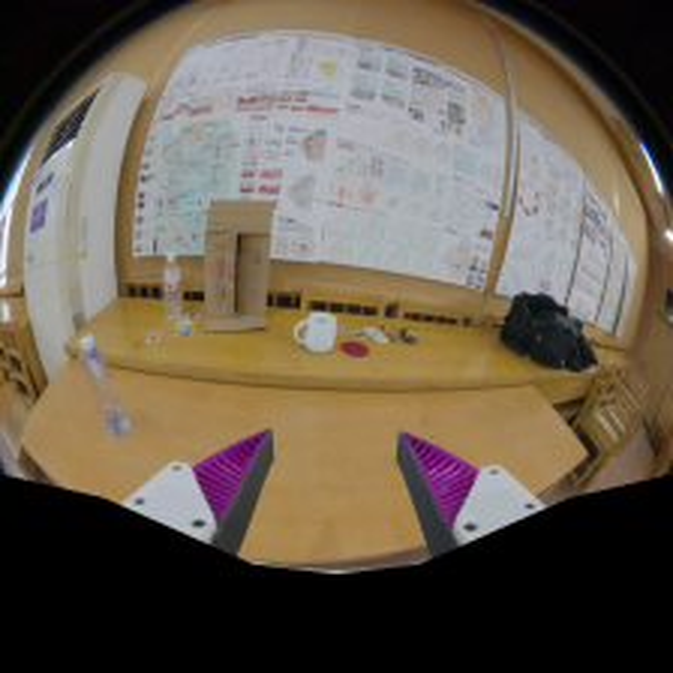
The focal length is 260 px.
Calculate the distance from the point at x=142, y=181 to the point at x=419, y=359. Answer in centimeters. approx 133 centimeters
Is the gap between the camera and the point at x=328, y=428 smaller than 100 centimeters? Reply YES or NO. YES
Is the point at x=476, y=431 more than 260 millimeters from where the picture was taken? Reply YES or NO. YES
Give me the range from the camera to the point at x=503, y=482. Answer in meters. The depth is 0.08 meters.
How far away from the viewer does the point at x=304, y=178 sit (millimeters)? Roughly 855 millimeters from the viewpoint.
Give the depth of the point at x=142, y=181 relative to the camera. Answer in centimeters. About 72 centimeters from the camera.
